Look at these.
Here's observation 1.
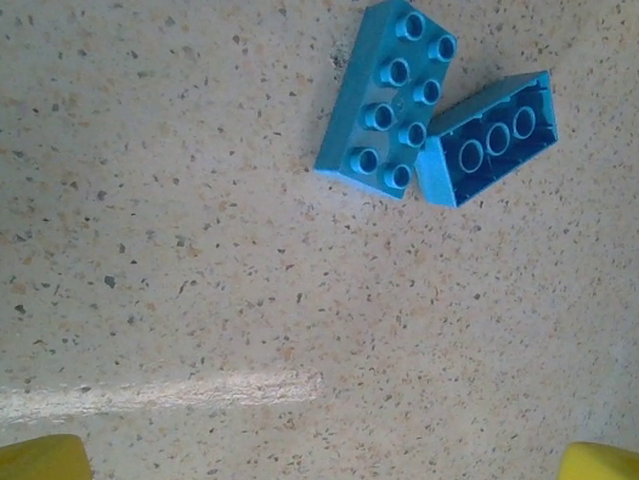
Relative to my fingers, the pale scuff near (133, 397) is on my left.
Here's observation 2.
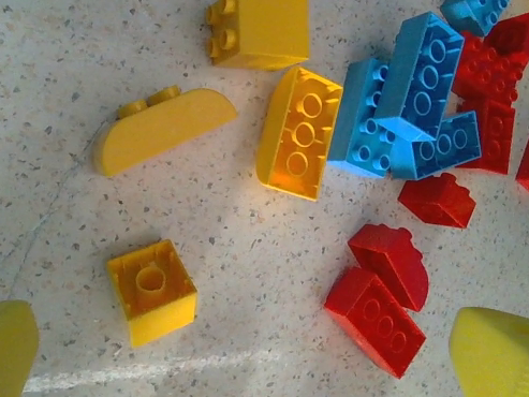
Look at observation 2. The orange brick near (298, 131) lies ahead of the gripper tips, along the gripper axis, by 14 cm.
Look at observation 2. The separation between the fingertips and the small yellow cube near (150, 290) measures 11 cm.
